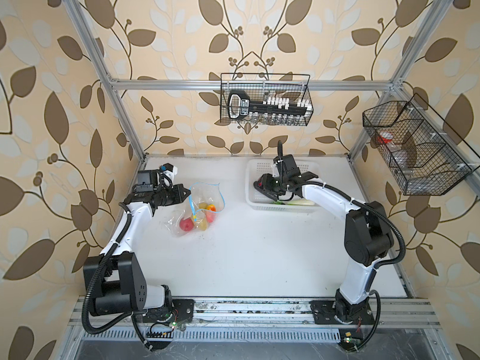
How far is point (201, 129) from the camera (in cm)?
113.0
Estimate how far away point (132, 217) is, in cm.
53.6
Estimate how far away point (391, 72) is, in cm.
90.3
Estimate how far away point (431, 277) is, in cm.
76.2
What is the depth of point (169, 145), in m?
1.209
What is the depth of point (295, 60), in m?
0.867
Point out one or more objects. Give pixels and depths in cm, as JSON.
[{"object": "aluminium base rail", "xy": [210, 319], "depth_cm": 73.9}, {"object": "red capped clear bottle", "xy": [385, 137], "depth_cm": 82.1}]
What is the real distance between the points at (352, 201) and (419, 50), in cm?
71.2
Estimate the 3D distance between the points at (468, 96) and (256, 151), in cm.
82.0
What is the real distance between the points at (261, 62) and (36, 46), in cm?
71.7
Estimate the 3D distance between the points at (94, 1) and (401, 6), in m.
1.026
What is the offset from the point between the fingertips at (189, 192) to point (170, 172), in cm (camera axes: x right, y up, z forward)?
-5.3, 7.7, -7.8
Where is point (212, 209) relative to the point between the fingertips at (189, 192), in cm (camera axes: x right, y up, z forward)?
8.1, -7.7, 8.3
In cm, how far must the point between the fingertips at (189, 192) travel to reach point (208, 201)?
15.4
